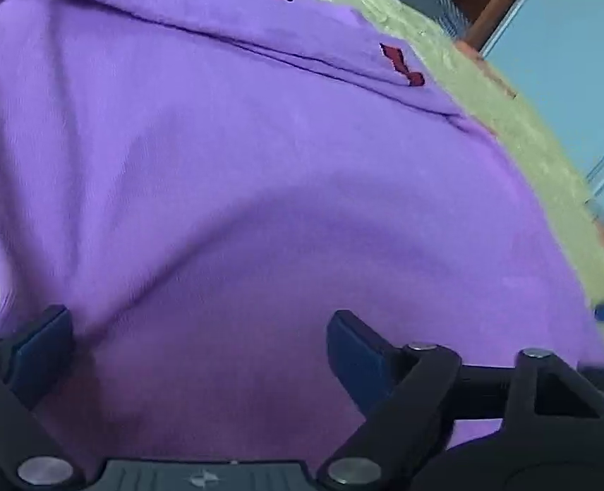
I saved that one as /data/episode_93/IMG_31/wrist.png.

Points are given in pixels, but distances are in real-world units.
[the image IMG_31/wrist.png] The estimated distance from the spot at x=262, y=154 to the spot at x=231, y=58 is 10.4 cm.
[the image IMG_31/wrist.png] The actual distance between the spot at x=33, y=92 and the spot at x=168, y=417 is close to 15.0 cm.
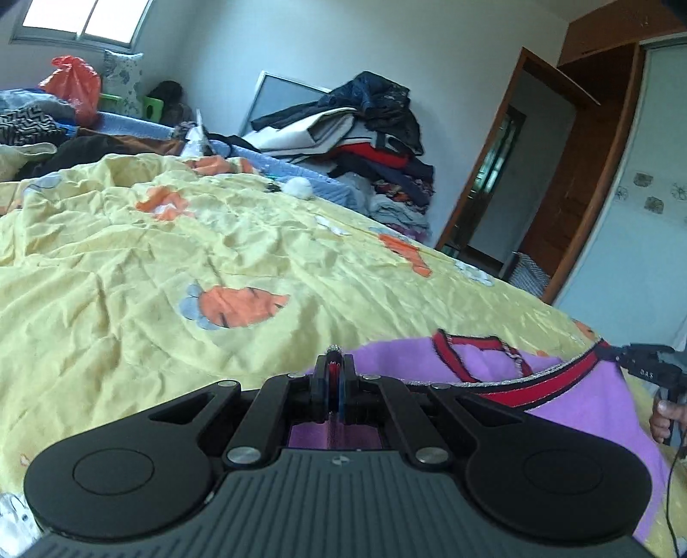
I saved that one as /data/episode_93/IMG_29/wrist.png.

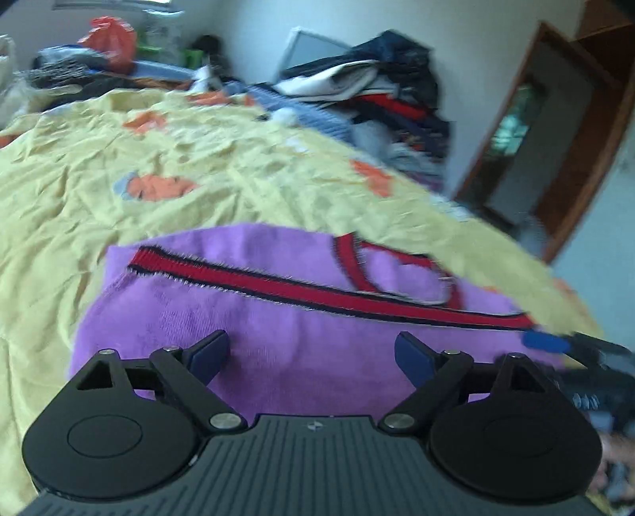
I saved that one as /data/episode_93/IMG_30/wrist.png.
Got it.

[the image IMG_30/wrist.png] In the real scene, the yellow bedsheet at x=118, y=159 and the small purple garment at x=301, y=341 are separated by 29.2 cm, point to point.
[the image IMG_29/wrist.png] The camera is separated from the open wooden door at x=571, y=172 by 201.2 cm.
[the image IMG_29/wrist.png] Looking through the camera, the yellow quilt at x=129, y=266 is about 22.3 cm away.
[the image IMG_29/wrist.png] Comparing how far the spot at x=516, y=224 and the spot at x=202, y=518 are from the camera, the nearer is the spot at x=202, y=518.
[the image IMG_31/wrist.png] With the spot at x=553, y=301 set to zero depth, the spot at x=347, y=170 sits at -5.8 cm.
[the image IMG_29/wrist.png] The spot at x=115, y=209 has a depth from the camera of 27.9 cm.
